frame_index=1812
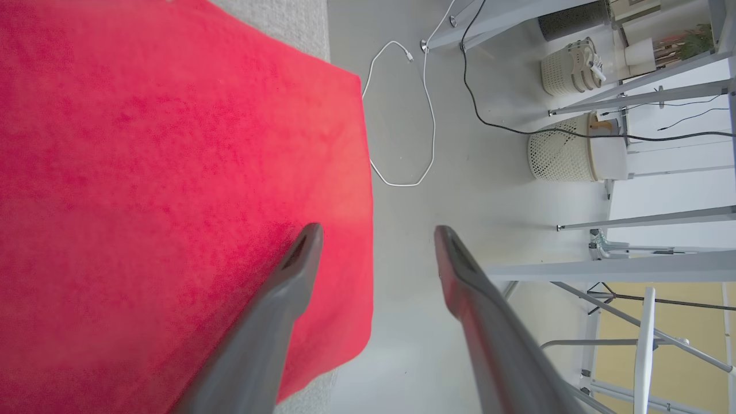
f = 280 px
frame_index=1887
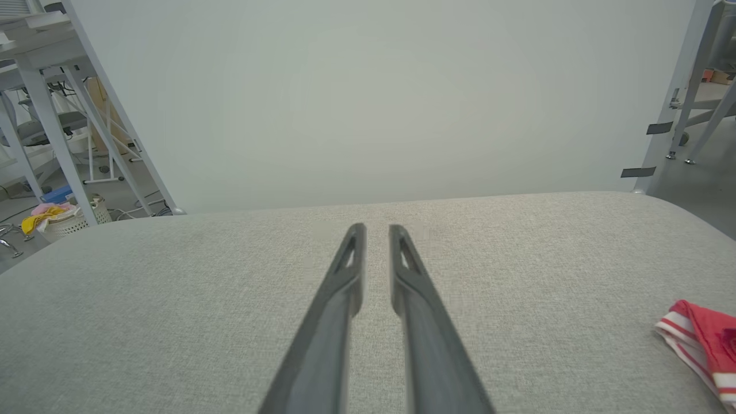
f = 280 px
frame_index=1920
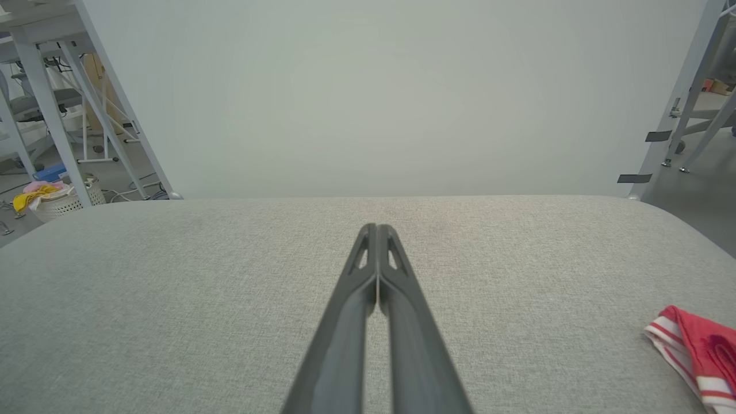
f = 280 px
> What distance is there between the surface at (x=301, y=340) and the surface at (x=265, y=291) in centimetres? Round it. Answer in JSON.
{"value_cm": 7}
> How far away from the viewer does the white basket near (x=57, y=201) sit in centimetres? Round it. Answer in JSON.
{"value_cm": 116}
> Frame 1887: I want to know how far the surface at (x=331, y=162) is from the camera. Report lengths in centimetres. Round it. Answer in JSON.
{"value_cm": 67}
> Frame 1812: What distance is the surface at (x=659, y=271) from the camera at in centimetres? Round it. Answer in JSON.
{"value_cm": 49}
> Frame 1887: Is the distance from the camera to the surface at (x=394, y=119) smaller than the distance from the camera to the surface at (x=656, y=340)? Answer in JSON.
{"value": false}
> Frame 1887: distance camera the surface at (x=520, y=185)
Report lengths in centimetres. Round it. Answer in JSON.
{"value_cm": 62}
